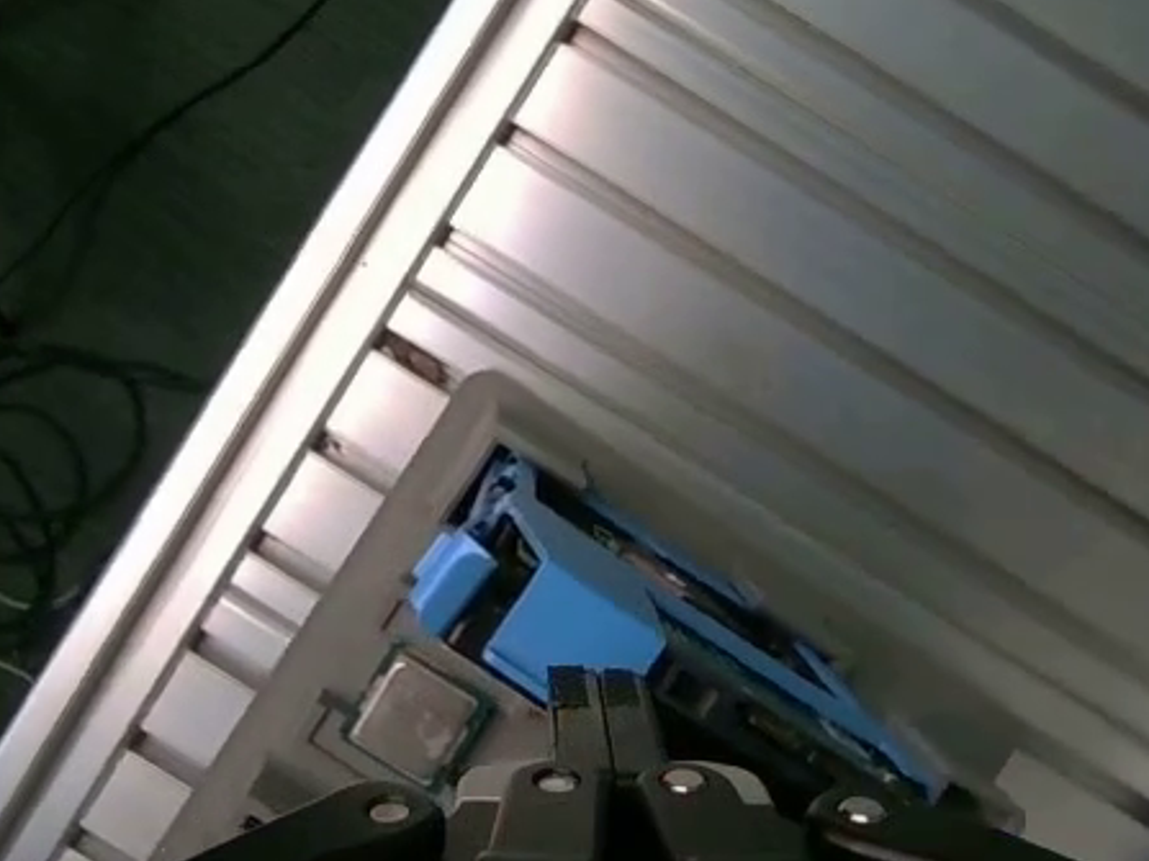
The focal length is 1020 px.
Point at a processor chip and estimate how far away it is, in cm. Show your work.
Pixel: (420, 718)
Opposite edges: (368, 692), (463, 749)
Size in pixels = √((463 - 368)² + (749 - 692)²) = 111 px
Real size ≈ 3.5 cm
Distance from the camera = focal length · real size / size in pixels = 1020 · 3.5 / 111 = 32.2 cm
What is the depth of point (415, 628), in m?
0.322
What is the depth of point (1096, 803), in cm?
33.7
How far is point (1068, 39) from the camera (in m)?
0.336
